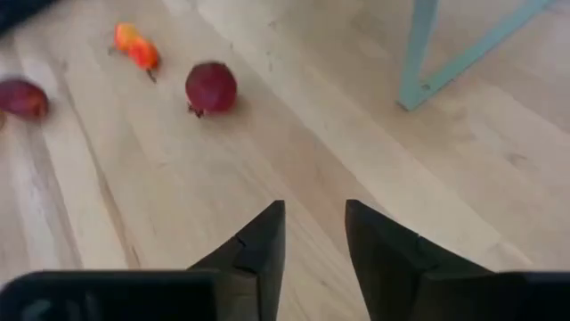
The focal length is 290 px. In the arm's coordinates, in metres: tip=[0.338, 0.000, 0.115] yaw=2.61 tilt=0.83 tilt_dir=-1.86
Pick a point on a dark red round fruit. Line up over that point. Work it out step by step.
Dark red round fruit: pixel (210, 80)
Where the gripper would land: (341, 253)
Error right in the picture ≈ -0.102 m
Error up in the picture ≈ 0.149 m
Picture right, in the arm's axes = (cos(yaw), sin(yaw)) = (cos(2.61), sin(2.61)) = (-0.862, 0.507)
Picture up, in the arm's axes = (-sin(yaw), cos(yaw)) = (-0.507, -0.862)
Move = error right · picture right + error up · picture up = -0.102 · (-0.862, 0.507) + 0.149 · (-0.507, -0.862) = (0.012, -0.180) m
New position = tip + move = (0.338, 0.000) + (0.012, -0.180) = (0.350, -0.180) m
Length of the move = √(0.012² + (-0.180)²) = 0.180 m
Lined up before the move (within 0.02 m)? 0.180 ≥ 0.02, so no
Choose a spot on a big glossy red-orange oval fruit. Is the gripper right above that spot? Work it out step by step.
Big glossy red-orange oval fruit: pixel (22, 96)
Where the gripper would land: (341, 253)
Error right in the picture ≈ -0.343 m
Error up in the picture ≈ 0.177 m
Picture right, in the arm's axes = (cos(yaw), sin(yaw)) = (cos(2.61), sin(2.61)) = (-0.862, 0.507)
Picture up, in the arm's axes = (-sin(yaw), cos(yaw)) = (-0.507, -0.862)
Move = error right · picture right + error up · picture up = -0.343 · (-0.862, 0.507) + 0.177 · (-0.507, -0.862) = (0.206, -0.326) m
New position = tip + move = (0.338, 0.000) + (0.206, -0.326) = (0.544, -0.326) m
Length of the move = √(0.206² + (-0.326)²) = 0.386 m
Lined up (within 0.02 m)? 0.386 ≥ 0.02, so no
